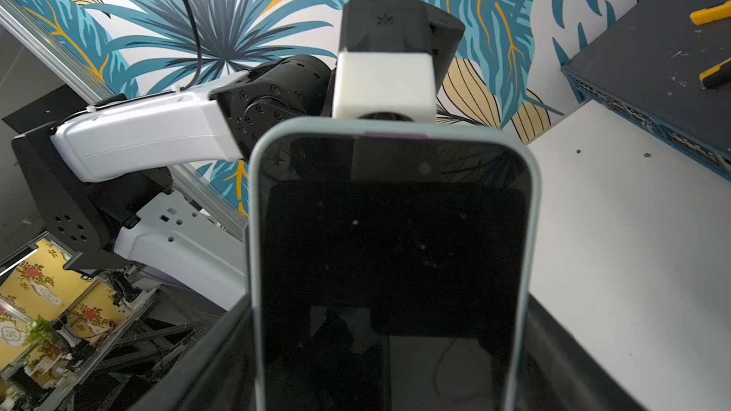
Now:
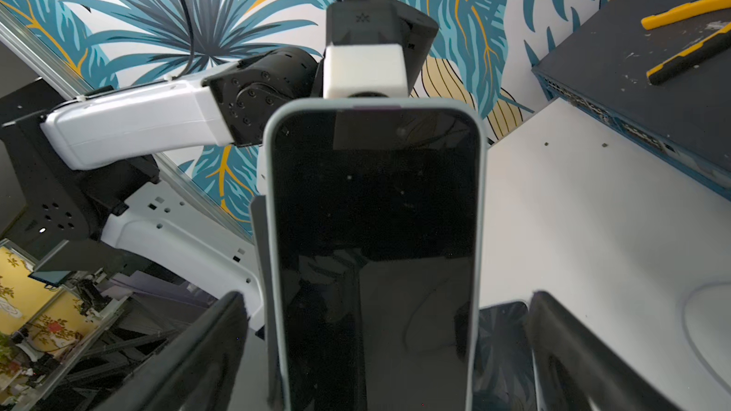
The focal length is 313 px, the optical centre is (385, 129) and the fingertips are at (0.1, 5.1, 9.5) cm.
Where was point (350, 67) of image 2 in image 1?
[366, 80]
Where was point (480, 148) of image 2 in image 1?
[532, 195]
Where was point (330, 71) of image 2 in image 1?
[341, 85]
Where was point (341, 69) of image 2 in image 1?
[354, 83]
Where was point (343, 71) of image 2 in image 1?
[357, 85]
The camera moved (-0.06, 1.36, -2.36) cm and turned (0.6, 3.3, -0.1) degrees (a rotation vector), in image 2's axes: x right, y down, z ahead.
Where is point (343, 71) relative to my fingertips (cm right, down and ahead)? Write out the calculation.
Match in image 1: (357, 85)
Lens distortion: small, but non-square pixels can throw off triangulation
Depth by eye ≈ 12.1 cm
Right of the camera = (x - centre x) * depth / focal length = (343 - 385) * 12.1 / 313 = -1.6 cm
Down from the camera = (y - centre y) * depth / focal length = (71 - 129) * 12.1 / 313 = -2.2 cm
From the fingertips = (right, down, depth) - fingertips = (-1.6, -2.2, 12.1) - (0.1, 5.1, 9.5) = (-1.7, -7.3, 2.6) cm
Between the fingers? no
